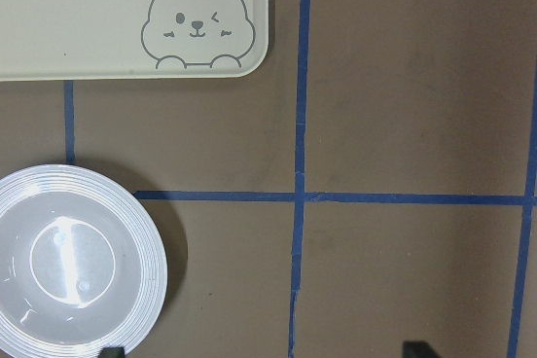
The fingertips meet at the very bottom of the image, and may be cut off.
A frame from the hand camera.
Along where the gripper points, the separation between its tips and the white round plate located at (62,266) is 33.2 cm.
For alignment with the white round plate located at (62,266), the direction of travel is left.
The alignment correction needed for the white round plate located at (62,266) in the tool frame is 19.5 cm left and 6.2 cm down.
